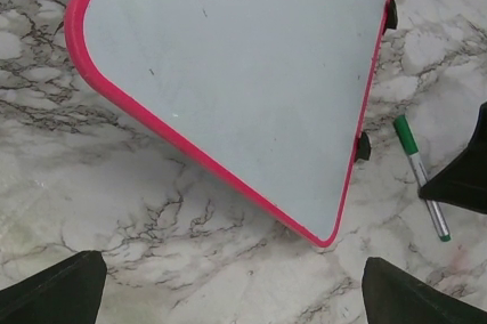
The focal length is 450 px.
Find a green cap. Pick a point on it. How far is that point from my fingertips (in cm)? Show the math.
Where the fingertips would meet: pixel (228, 268), depth ≈ 14.9 cm
Green cap: pixel (405, 135), depth ≈ 46.3 cm
Ahead = object depth − fingertip depth = 46.3 − 14.9 = 31.4 cm
Right of the fingertips ≈ 17.1 cm
Down from the fingertips ≈ -9.8 cm
Straight-line distance = √(ahead² + right² + down²) = √(31.4² + 17.1² + (-9.8)²) = 37.1 cm
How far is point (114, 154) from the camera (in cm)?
34.2
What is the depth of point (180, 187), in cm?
36.1
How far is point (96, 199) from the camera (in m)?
0.33
